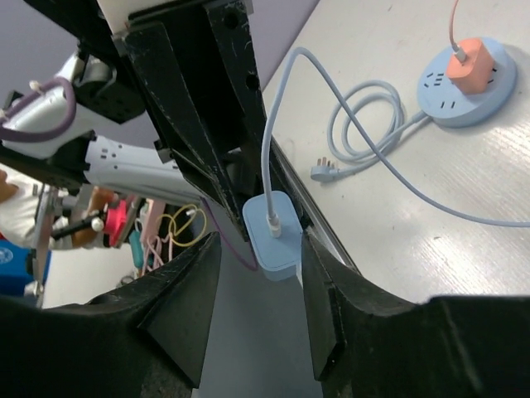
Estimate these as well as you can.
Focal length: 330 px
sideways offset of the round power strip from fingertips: 9.8 inches to the right
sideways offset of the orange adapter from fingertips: 8.1 inches to the right
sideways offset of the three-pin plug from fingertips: 3.4 inches to the right
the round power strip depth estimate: 13.8 inches
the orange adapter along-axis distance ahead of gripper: 9.2 inches
